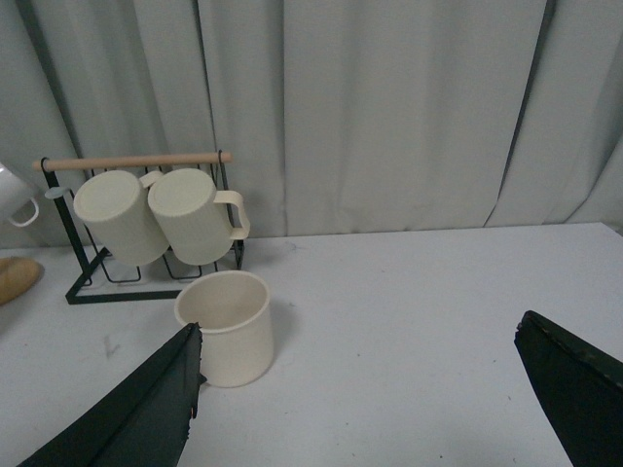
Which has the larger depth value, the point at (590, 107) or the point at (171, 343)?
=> point at (590, 107)
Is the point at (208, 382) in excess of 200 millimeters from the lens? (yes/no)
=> yes
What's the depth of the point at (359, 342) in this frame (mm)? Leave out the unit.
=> 439
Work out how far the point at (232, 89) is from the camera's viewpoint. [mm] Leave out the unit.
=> 484
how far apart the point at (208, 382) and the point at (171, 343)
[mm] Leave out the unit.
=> 340
